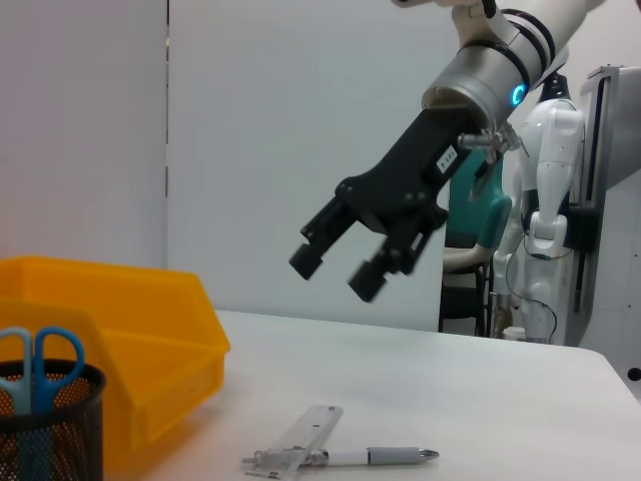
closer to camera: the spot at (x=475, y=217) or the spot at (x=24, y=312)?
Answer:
The spot at (x=24, y=312) is the nearer one.
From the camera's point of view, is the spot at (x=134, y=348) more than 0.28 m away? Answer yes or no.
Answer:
yes
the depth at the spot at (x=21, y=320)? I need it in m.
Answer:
About 0.415 m from the camera.
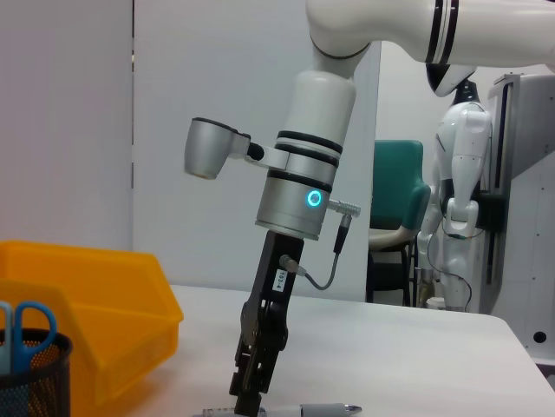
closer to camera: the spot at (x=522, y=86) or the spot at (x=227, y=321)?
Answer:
The spot at (x=227, y=321) is the nearer one.
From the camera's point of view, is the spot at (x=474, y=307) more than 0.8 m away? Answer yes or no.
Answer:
yes
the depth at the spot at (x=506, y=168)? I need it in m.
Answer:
About 1.971 m from the camera.
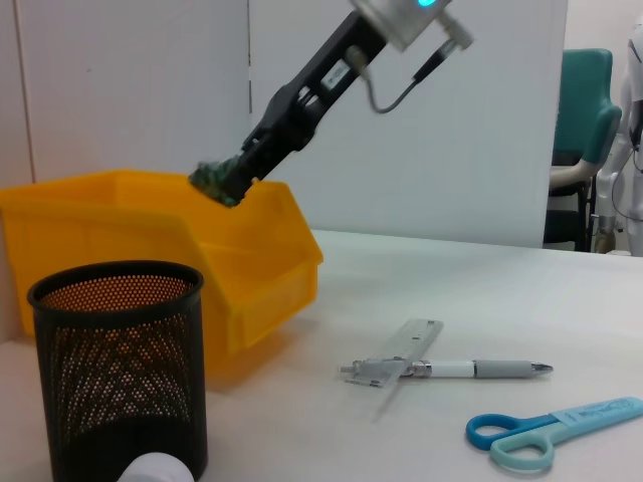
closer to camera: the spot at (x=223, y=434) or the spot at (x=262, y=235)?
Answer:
The spot at (x=223, y=434) is the nearer one.
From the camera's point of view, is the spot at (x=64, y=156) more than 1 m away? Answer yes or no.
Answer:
no
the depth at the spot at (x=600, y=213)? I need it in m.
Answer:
About 2.211 m from the camera.
